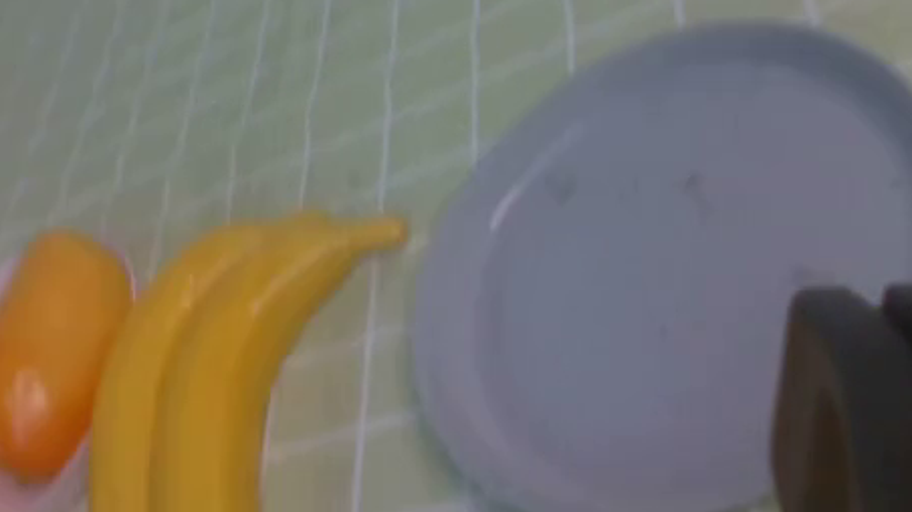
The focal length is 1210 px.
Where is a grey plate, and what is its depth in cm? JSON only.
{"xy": [624, 250], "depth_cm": 43.2}
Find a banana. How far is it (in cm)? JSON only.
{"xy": [239, 339], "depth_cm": 46.4}
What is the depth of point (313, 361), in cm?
47.2
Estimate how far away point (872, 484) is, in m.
0.082
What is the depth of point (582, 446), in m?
0.390
